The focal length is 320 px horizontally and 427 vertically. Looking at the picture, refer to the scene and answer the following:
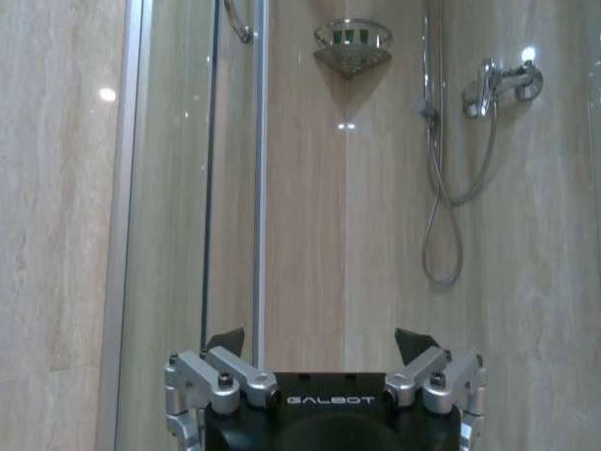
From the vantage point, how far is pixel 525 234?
0.87 m

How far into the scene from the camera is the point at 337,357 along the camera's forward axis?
3.972 ft

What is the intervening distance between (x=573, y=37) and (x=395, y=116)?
50.9 centimetres

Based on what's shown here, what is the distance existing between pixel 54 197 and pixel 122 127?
17.5 centimetres

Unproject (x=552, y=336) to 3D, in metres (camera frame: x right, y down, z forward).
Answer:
(0.652, 0.215, 0.802)

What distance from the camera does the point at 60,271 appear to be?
2.103 ft

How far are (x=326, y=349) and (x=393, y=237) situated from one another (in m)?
0.40

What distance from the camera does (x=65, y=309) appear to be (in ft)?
2.11

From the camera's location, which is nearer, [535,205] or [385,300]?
[535,205]

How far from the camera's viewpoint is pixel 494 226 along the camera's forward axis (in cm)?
92.3

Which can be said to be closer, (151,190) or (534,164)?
(151,190)

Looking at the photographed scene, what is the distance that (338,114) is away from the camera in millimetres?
1315

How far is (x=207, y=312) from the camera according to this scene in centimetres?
43.9

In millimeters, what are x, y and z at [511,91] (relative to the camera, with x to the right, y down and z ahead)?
(613, -292, 911)

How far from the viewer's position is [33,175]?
0.62 metres

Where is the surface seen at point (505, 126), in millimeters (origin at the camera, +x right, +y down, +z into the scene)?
(607, -221, 931)

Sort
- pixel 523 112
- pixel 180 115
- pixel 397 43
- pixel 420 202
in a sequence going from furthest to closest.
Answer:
pixel 397 43 → pixel 420 202 → pixel 523 112 → pixel 180 115

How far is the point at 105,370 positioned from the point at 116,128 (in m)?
0.40

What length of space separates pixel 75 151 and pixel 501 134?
110.6 cm

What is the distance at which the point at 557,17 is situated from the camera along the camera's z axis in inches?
34.21

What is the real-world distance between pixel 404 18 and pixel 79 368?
129.0 cm

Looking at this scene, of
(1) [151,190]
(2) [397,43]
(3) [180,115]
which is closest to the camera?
(1) [151,190]

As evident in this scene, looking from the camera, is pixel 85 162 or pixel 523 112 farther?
pixel 523 112
